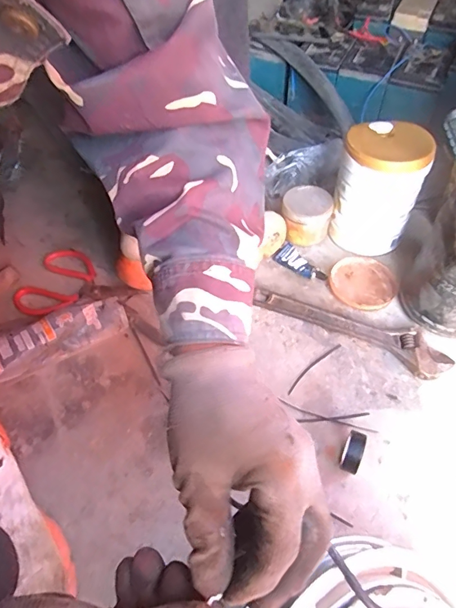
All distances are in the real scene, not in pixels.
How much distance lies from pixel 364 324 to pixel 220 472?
0.446m

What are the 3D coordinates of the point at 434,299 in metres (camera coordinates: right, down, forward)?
(0.276, -0.006, 0.586)

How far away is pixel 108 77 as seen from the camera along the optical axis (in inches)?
10.98

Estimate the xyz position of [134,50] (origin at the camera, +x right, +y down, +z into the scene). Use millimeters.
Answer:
(-61, -165, 287)

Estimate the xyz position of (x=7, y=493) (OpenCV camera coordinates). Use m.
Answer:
(-0.219, 0.188, 0.435)

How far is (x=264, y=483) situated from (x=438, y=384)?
0.437 metres

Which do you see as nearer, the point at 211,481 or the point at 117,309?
the point at 211,481

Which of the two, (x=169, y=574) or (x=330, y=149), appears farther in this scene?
(x=330, y=149)

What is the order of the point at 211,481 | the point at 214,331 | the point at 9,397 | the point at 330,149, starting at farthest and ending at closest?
the point at 330,149 → the point at 9,397 → the point at 214,331 → the point at 211,481

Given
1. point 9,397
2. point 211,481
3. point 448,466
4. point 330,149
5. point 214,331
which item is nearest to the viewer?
point 211,481

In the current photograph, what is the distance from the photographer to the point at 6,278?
692 millimetres

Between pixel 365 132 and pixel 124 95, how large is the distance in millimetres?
466

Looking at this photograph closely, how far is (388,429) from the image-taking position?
0.545 m

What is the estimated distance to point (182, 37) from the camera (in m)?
0.275

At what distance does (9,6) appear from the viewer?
162 millimetres

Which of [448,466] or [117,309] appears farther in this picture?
[117,309]

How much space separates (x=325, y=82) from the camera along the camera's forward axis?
33.67 inches

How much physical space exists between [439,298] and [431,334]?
0.074 m

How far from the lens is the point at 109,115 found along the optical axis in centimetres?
30.0

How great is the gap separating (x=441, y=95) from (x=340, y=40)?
0.830 feet

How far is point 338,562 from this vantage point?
29.8cm

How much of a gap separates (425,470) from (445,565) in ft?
0.315

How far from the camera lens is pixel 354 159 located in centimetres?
62.7
